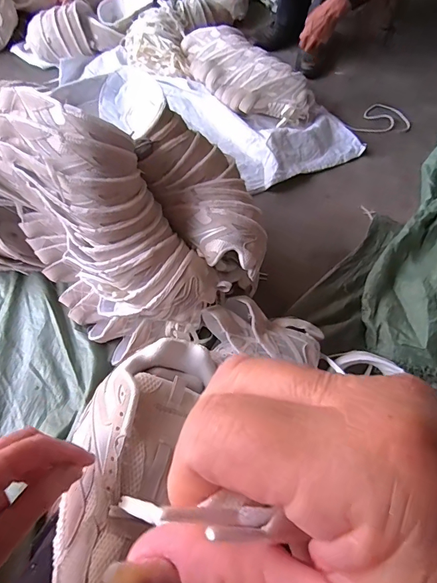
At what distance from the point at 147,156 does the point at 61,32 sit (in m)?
1.037

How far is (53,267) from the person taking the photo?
2.673ft

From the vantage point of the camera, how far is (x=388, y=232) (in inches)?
39.56

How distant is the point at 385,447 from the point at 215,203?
24.72 inches

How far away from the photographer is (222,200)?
0.681 meters

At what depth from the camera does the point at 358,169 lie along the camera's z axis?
115.3cm

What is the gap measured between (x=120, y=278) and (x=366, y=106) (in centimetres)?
109.1

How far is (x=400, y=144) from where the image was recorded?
1214mm

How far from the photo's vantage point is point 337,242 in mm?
1045

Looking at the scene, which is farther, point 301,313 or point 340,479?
point 301,313

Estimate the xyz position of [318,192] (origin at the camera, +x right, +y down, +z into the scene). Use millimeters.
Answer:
(285, -283, 1118)

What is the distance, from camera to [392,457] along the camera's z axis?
7.5 centimetres

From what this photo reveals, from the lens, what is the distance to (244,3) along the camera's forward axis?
1.547 meters

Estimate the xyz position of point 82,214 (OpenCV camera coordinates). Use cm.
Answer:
(-20.9, -11.8, 60.0)

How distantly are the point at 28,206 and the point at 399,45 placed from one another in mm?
1566

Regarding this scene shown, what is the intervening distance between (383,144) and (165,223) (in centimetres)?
87.3

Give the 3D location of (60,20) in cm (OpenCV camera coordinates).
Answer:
(-54.7, -94.1, 135.8)

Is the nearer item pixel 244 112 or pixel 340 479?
pixel 340 479

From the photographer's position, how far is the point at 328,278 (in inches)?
36.30

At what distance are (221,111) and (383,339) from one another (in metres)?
0.877

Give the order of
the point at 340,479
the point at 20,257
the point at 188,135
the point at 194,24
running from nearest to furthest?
the point at 340,479
the point at 188,135
the point at 20,257
the point at 194,24

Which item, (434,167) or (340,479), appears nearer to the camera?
(340,479)

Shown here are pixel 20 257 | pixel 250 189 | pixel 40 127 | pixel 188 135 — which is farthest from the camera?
pixel 250 189
